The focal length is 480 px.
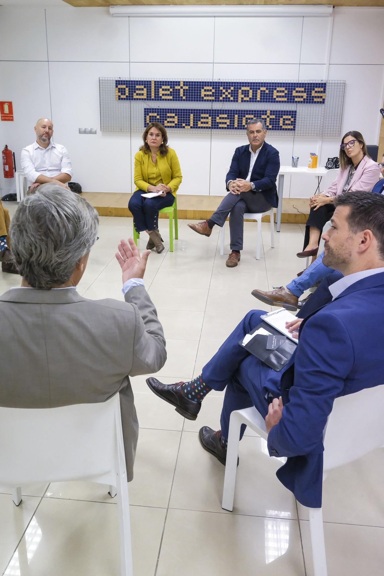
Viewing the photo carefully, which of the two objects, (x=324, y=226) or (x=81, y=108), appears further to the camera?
(x=81, y=108)

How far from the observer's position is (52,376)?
1257mm

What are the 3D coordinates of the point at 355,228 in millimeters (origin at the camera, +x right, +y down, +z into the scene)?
(546, -200, 1619)

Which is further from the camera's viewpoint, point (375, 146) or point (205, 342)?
point (375, 146)

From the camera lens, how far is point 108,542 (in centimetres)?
172

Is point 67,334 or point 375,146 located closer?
point 67,334

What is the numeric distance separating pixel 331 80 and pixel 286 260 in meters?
3.50

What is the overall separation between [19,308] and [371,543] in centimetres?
148

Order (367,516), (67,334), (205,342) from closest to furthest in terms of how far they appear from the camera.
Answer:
1. (67,334)
2. (367,516)
3. (205,342)

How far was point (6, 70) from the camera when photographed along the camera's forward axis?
7332 millimetres

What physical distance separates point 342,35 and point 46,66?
14.2 ft

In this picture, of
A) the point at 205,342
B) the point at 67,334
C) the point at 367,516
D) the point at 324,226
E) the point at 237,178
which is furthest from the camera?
the point at 237,178

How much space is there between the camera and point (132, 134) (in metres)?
7.39

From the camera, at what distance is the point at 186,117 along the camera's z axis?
723 centimetres

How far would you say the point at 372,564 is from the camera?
65.6 inches

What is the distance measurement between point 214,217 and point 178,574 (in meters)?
3.68

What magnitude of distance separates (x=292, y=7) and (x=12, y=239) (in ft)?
21.8

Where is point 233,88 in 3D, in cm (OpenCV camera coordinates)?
(61, -289, 702)

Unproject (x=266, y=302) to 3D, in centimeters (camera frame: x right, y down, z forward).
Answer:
(56, 11, 361)

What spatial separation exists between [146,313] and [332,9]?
258 inches

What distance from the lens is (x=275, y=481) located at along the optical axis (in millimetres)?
2027

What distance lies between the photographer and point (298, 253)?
14.3 feet

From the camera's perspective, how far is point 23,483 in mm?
1434
